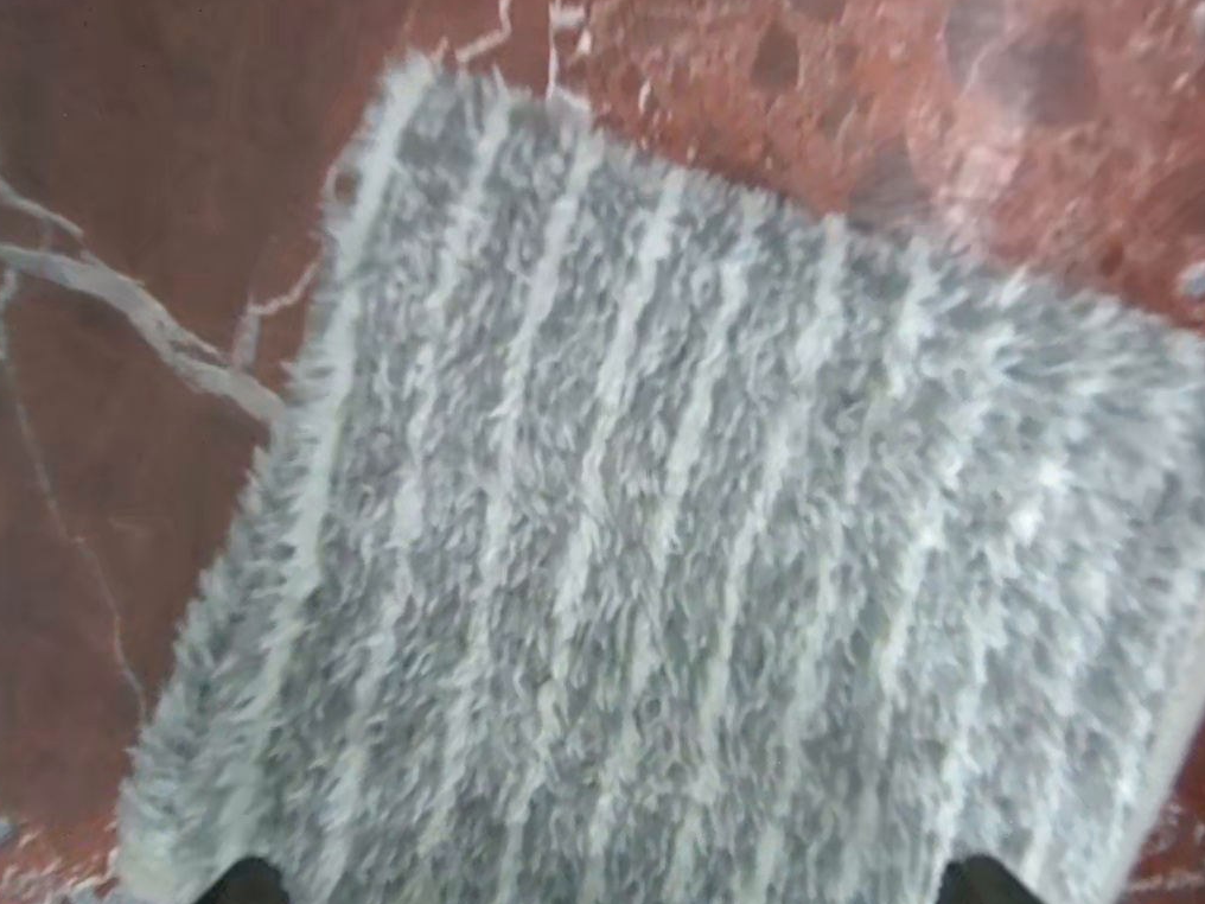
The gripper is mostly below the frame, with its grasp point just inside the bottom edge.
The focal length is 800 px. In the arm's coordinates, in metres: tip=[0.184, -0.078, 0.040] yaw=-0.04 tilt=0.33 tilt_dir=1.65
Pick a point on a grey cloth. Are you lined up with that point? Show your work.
Grey cloth: at (735, 549)
Going straight down, the gripper lands at: (621, 777)
Offset right in the image ≈ 0.016 m
Offset up in the image ≈ 0.033 m
Image right, in the arm's axes = (cos(yaw), sin(yaw)) = (cos(-0.04), sin(-0.04)) = (0.999, -0.040)
Image up, in the arm's axes = (-sin(yaw), cos(yaw)) = (0.040, 0.999)
Move = offset right × image right + offset up × image up = 0.016 × (0.999, -0.040) + 0.033 × (0.040, 0.999) = (0.017, 0.032) m
Goal = tip + move = (0.184, -0.078) + (0.017, 0.032) = (0.201, -0.046) m
Length of the move = √(0.017² + 0.032²) = 0.036 m
Lined up (within 0.02 m)? 0.036 ≥ 0.02, so no
